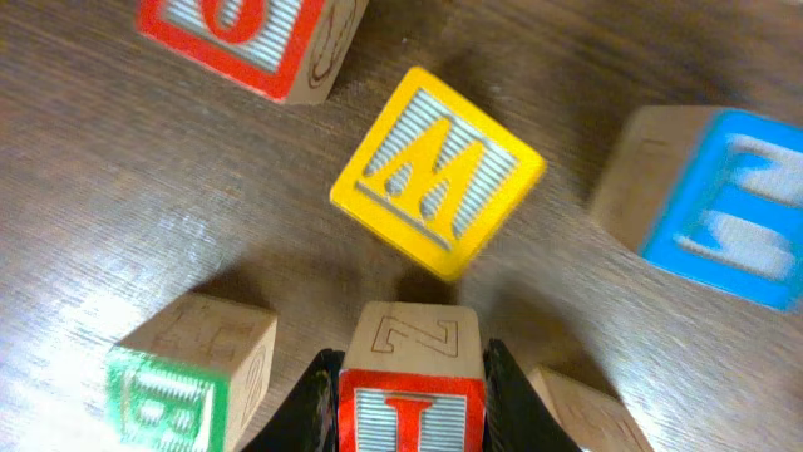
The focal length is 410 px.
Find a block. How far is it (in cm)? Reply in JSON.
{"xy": [442, 171], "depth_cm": 7.6}
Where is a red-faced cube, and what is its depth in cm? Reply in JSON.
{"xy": [410, 393], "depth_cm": 7.5}
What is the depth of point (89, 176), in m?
0.115
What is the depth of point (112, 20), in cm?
10.2
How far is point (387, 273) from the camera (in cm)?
11.6
